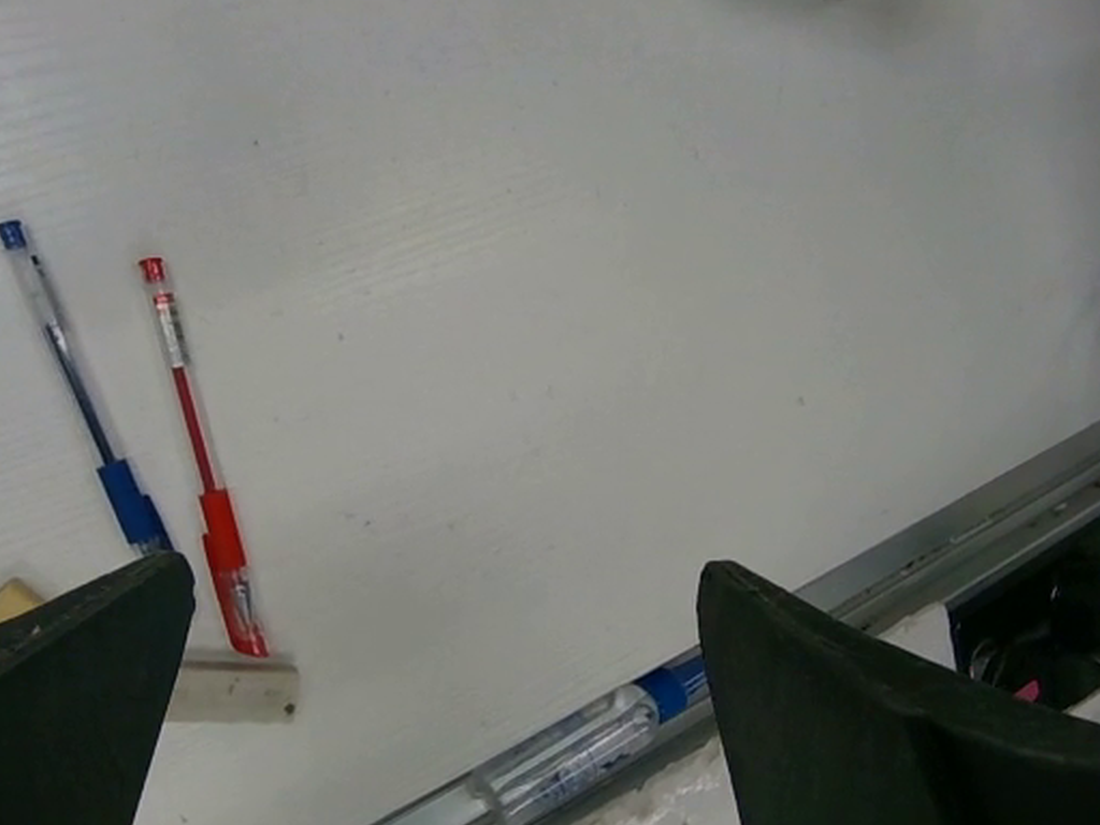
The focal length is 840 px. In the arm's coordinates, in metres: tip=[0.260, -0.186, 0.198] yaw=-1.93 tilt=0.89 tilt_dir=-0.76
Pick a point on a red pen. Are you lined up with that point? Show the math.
Red pen: at (224, 548)
Spot straight below the gripper: (247, 485)
Offset right in the image ≈ -0.010 m
Offset up in the image ≈ -0.023 m
Image right, in the arm's axes = (cos(yaw), sin(yaw)) = (cos(-1.93), sin(-1.93)) = (-0.352, -0.936)
Image up, in the arm's axes = (-sin(yaw), cos(yaw)) = (0.936, -0.352)
Move = offset right · image right + offset up · image up = -0.010 · (-0.352, -0.936) + (-0.023) · (0.936, -0.352) = (-0.018, 0.017) m
Target = tip + move = (0.260, -0.186) + (-0.018, 0.017) = (0.242, -0.169) m
Distance to move = √((-0.018)² + 0.017²) = 0.025 m
Lined up (within 0.02 m)? 0.025 ≥ 0.02, so no
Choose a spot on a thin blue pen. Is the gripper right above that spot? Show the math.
Thin blue pen: at (142, 527)
Spot straight below the gripper: (247, 485)
Offset right in the image ≈ -0.037 m
Offset up in the image ≈ -0.013 m
Image right, in the arm's axes = (cos(yaw), sin(yaw)) = (cos(-1.93), sin(-1.93)) = (-0.352, -0.936)
Image up, in the arm's axes = (-sin(yaw), cos(yaw)) = (0.936, -0.352)
Move = offset right · image right + offset up · image up = -0.037 · (-0.352, -0.936) + (-0.013) · (0.936, -0.352) = (0.001, 0.039) m
Target = tip + move = (0.260, -0.186) + (0.001, 0.039) = (0.261, -0.147) m
Distance to move = √(0.001² + 0.039²) = 0.039 m
Lined up (within 0.02 m)? 0.039 ≥ 0.02, so no
